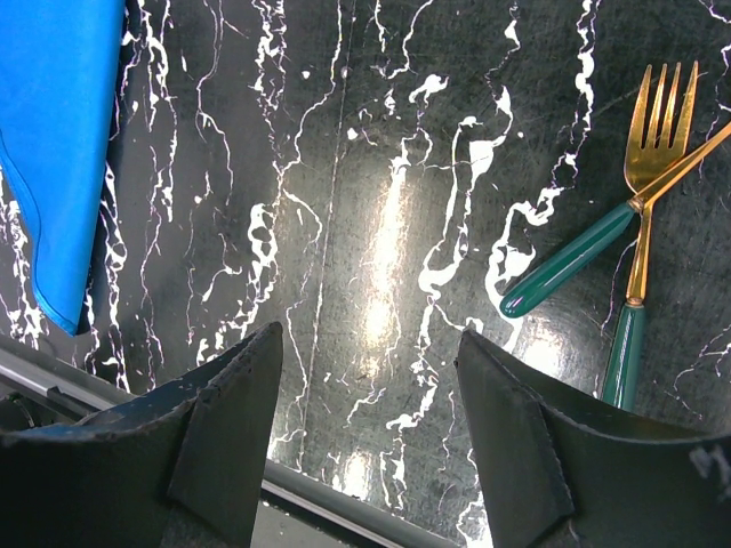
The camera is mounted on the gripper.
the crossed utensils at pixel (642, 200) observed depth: 213 millimetres
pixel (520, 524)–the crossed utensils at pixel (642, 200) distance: 183 millimetres
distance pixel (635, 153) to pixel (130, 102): 349 millimetres
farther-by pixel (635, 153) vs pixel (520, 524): 127 millimetres
